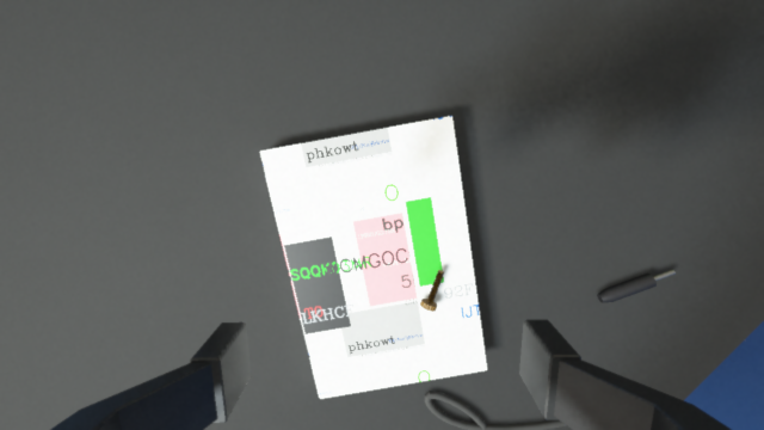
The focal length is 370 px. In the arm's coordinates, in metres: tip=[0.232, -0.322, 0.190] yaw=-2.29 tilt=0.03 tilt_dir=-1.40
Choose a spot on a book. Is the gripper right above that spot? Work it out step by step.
Book: at (379, 256)
Where the gripper would land: (380, 247)
Offset right in the image: about -0.001 m
Offset up in the image: about -0.006 m
Image right, in the arm's axes = (cos(yaw), sin(yaw)) = (cos(-2.29), sin(-2.29)) = (-0.659, -0.752)
Image up, in the arm's axes = (-sin(yaw), cos(yaw)) = (0.752, -0.659)
Move = offset right * image right + offset up * image up = -0.001 * (-0.659, -0.752) + (-0.006) * (0.752, -0.659) = (-0.004, 0.005) m
Goal = tip + move = (0.232, -0.322) + (-0.004, 0.005) = (0.228, -0.317) m
Distance to move = sqrt((-0.004)^2 + 0.005^2) = 0.006 m
Lined up (within 0.02 m)? 0.006 < 0.02, so yes
